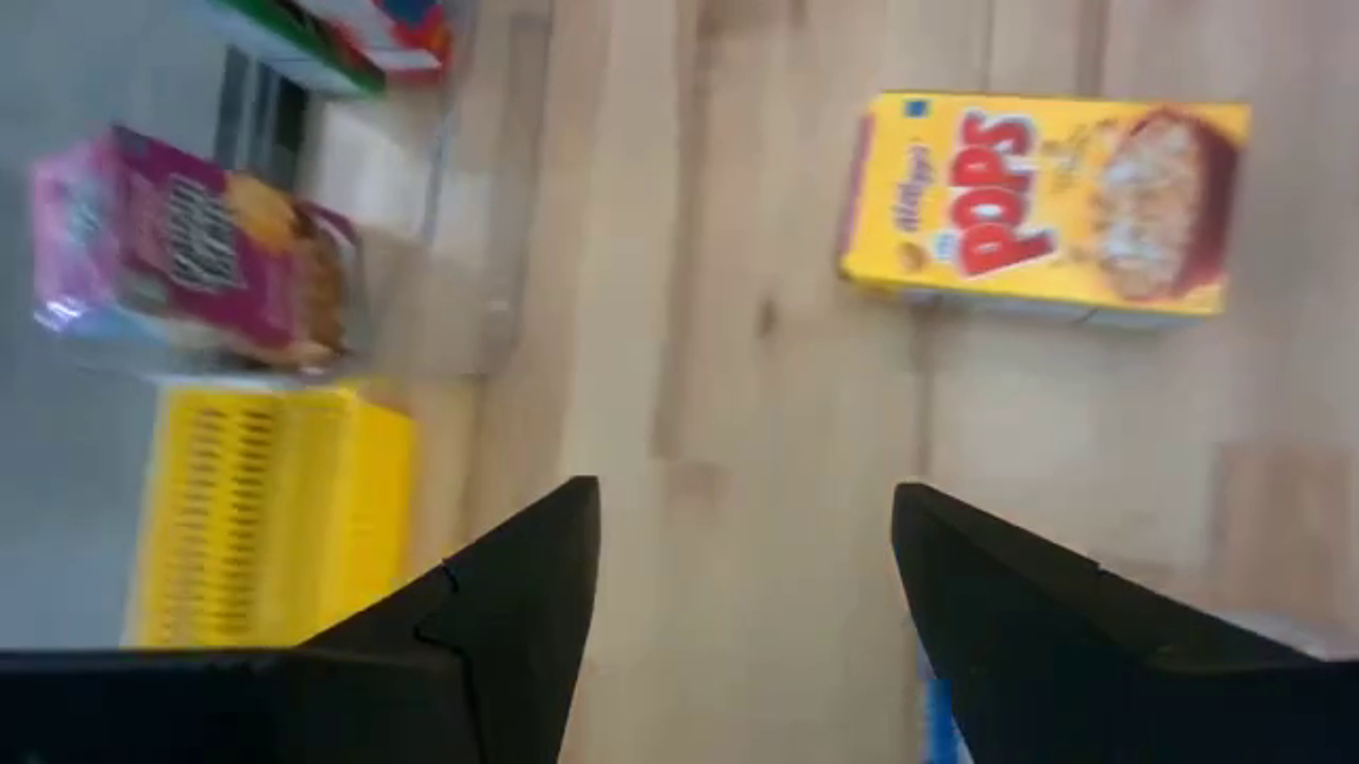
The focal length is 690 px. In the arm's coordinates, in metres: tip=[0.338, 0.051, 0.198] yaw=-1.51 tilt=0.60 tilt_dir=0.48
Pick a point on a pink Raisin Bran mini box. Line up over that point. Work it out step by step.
Pink Raisin Bran mini box: pixel (177, 247)
Going straight down, the gripper lands at: (835, 518)
Gap right in the picture ≈ -0.231 m
Gap up in the picture ≈ 0.100 m
Picture right, in the arm's axes = (cos(yaw), sin(yaw)) = (cos(-1.51), sin(-1.51)) = (0.061, -0.998)
Picture up, in the arm's axes = (-sin(yaw), cos(yaw)) = (0.998, 0.061)
Move = gap right · picture right + gap up · picture up = -0.231 · (0.061, -0.998) + 0.100 · (0.998, 0.061) = (0.086, 0.237) m
Target = tip + move = (0.338, 0.051) + (0.086, 0.237) = (0.424, 0.288) m
Length of the move = √(0.086² + 0.237²) = 0.252 m
Lined up to begin with (within 0.02 m)? 0.252 ≥ 0.02, so no
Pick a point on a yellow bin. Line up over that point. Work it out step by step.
Yellow bin: pixel (277, 521)
Going straight down, the gripper lands at: (835, 518)
Gap right in the picture ≈ -0.294 m
Gap up in the picture ≈ -0.001 m
Picture right, in the arm's axes = (cos(yaw), sin(yaw)) = (cos(-1.51), sin(-1.51)) = (0.061, -0.998)
Picture up, in the arm's axes = (-sin(yaw), cos(yaw)) = (0.998, 0.061)
Move = gap right · picture right + gap up · picture up = -0.294 · (0.061, -0.998) + (-0.001) · (0.998, 0.061) = (-0.019, 0.293) m
Target = tip + move = (0.338, 0.051) + (-0.019, 0.293) = (0.319, 0.344) m
Length of the move = √((-0.019)² + 0.293²) = 0.294 m
Lined up to begin with (within 0.02 m)? 0.294 ≥ 0.02, so no
